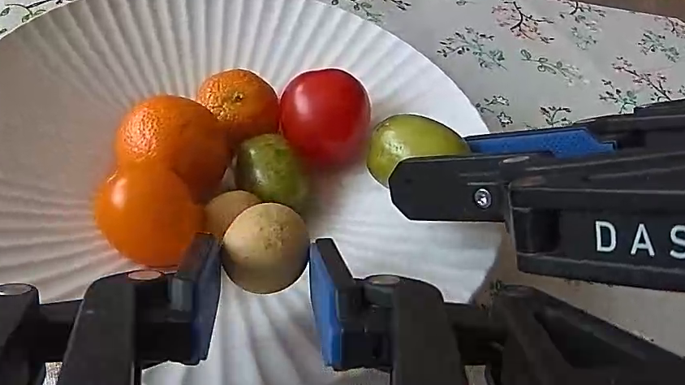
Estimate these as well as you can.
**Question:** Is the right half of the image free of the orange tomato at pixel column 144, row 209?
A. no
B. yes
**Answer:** B

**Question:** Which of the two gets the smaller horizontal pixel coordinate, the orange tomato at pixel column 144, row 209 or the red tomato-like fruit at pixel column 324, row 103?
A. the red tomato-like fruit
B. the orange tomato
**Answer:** B

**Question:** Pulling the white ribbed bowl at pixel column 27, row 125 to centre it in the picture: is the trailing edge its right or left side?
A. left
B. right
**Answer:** A

